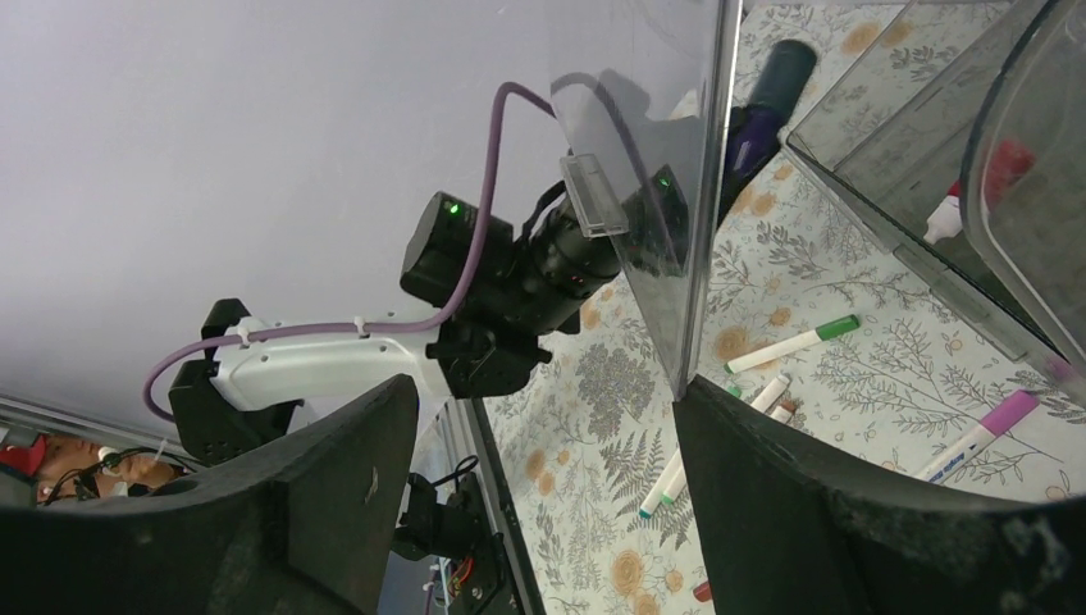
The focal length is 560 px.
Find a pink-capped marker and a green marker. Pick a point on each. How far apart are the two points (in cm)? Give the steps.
Pink-capped marker: at (1008, 413), depth ≈ 33.4 cm
Green marker: at (843, 326), depth ≈ 44.6 cm
Gap across the image ≈ 6.6 cm
Depth gap = 44.6 - 33.4 = 11.2 cm
Straight-line distance = √(gap across the image² + depth gap²) = √(6.6² + 11.2²) = 13.0 cm
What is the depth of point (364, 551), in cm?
10.5
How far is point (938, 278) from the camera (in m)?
0.396
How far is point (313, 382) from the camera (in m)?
0.421
